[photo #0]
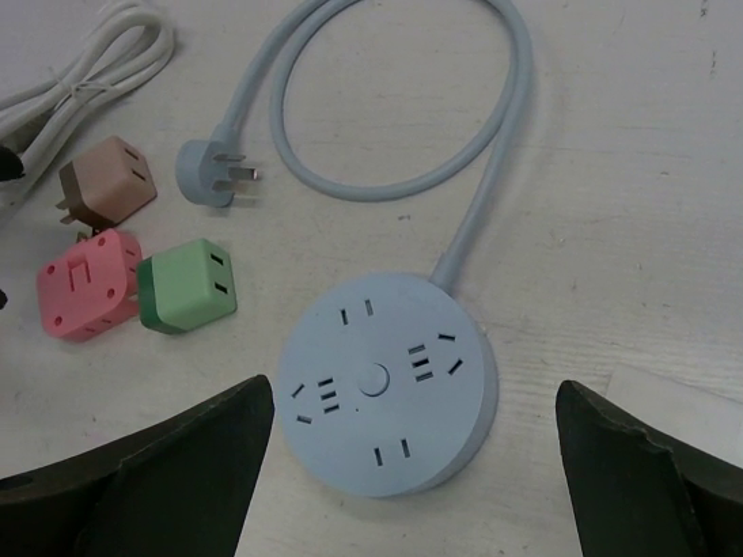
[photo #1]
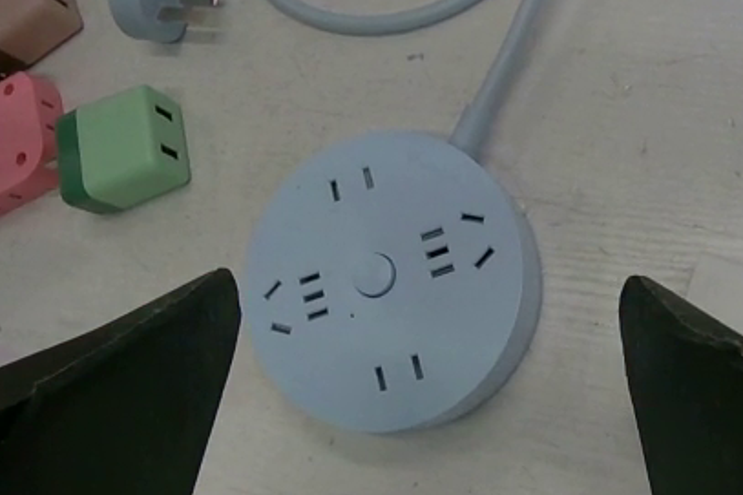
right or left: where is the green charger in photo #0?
Left
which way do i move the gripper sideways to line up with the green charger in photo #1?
Left
